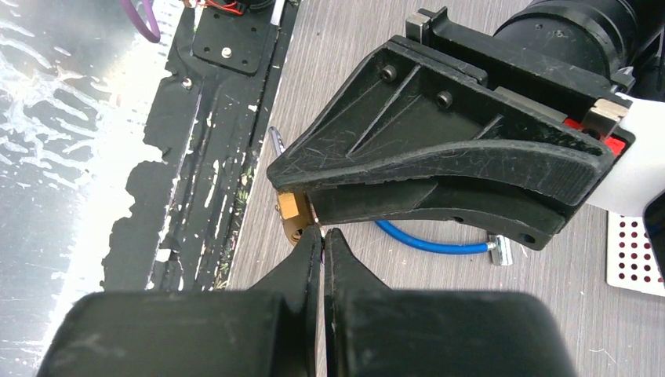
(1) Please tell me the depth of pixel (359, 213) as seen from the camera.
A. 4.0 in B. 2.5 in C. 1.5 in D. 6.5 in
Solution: D
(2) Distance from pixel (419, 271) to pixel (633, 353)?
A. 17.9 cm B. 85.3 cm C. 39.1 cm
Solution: C
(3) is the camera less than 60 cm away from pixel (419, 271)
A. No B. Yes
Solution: B
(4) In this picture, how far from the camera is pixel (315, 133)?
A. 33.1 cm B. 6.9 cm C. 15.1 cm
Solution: C
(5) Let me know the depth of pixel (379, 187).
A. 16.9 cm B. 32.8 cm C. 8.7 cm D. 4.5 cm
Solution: A
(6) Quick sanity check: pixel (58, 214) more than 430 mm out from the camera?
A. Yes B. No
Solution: B
